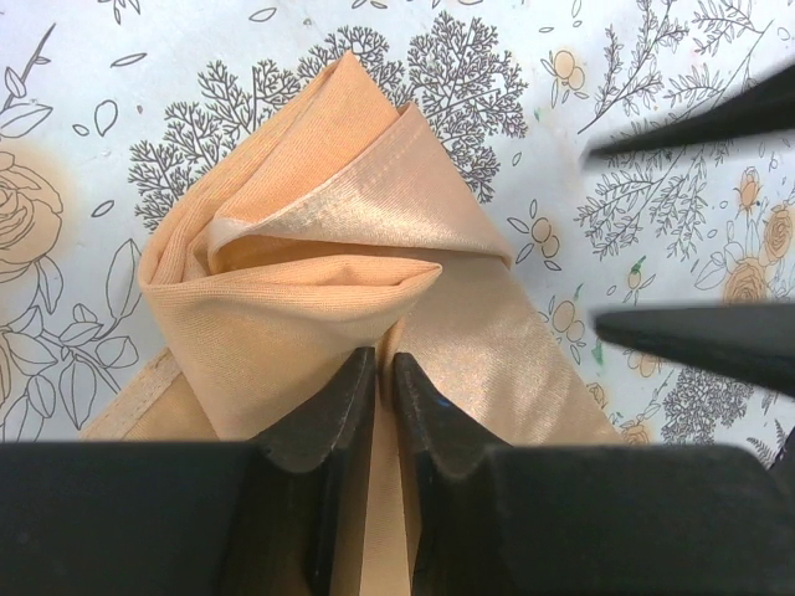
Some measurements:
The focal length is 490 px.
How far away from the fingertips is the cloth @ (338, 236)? 4.9 cm.
